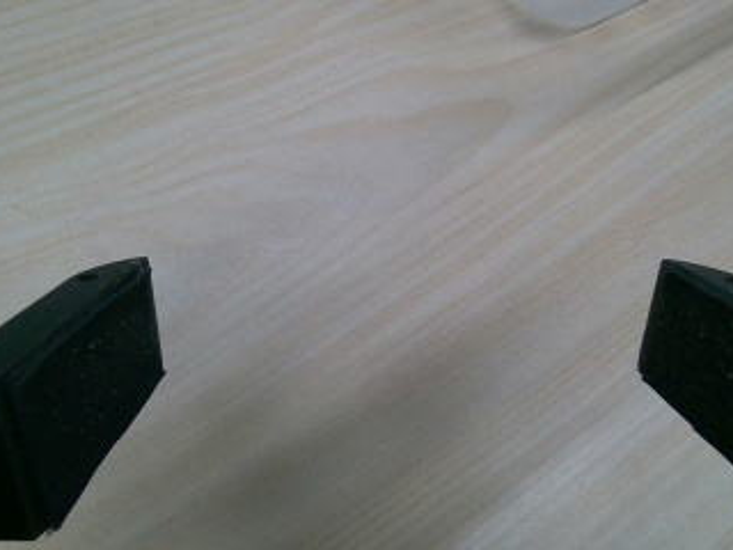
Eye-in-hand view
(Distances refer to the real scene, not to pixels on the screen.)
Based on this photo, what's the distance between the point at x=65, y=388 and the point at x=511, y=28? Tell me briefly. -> Looks like 17.9 centimeters.
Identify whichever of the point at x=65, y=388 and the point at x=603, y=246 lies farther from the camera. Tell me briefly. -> The point at x=603, y=246 is further away.
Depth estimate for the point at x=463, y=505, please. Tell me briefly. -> Maybe 12.0 centimeters.
